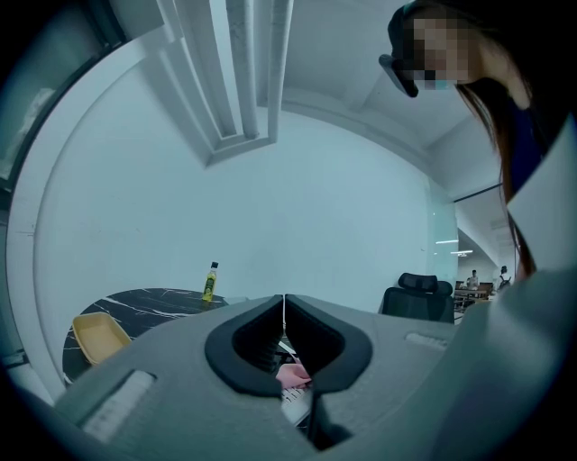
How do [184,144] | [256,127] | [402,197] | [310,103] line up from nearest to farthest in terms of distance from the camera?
[184,144]
[256,127]
[402,197]
[310,103]

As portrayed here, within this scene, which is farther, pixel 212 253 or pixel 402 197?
pixel 402 197

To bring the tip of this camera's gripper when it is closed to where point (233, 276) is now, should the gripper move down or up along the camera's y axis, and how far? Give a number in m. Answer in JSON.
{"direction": "down", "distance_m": 0.300}

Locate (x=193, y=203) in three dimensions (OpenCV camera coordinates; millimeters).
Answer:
(-757, -205, 998)

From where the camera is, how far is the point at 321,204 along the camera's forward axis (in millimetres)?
1074

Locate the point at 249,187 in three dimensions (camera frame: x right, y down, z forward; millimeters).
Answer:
(-288, -330, 1056)

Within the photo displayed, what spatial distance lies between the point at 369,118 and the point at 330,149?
3.633 feet

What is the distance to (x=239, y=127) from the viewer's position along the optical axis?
112.2 cm

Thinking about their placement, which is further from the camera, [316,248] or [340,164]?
[340,164]

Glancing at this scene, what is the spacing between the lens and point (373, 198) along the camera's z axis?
1129 millimetres

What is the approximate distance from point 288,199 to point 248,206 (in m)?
0.321

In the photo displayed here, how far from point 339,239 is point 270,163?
864 mm

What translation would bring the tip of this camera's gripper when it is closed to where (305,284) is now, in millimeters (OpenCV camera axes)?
(140, 364, 850)

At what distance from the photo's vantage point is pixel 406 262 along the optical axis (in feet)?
3.455

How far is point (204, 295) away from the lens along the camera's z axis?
0.608 m

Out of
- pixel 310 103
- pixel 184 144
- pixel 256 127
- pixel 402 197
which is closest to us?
pixel 184 144

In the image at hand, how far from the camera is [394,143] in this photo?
4.468 ft

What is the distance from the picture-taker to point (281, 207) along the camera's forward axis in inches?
41.17

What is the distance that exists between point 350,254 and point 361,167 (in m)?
0.864

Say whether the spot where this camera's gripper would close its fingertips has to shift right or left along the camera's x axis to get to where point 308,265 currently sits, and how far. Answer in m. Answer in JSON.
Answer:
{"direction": "right", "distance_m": 0.168}

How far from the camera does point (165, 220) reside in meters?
0.761

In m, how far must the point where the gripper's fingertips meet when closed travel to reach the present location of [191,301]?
0.700

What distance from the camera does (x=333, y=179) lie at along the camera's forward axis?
1.124m

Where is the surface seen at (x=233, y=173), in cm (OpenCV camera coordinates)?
(-43.2, -46.9, 107.1)

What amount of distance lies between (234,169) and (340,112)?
1.529 meters

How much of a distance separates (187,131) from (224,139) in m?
0.474

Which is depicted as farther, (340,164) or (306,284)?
(340,164)
